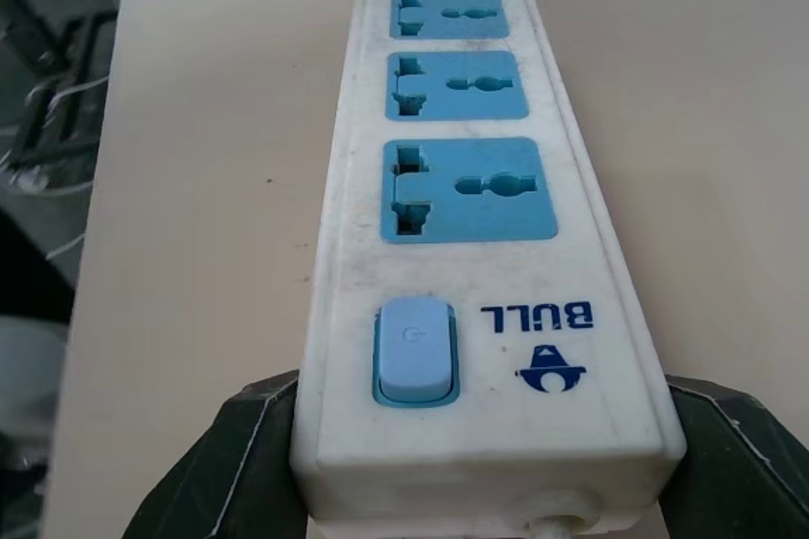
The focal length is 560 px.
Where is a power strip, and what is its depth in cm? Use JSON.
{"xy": [484, 397], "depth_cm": 7.8}
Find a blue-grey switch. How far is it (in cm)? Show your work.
Position in the image: (415, 324)
Edge pixels: (379, 349), (450, 349)
Apparent span = 450 - 379 = 71 px
True span ~ 1.0 cm
Distance from the camera = focal length * true span / apparent span = 560 * 1.0 / 71 = 7.9 cm
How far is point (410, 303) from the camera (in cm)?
8.4
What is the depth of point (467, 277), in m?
0.091
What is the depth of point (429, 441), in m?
0.074
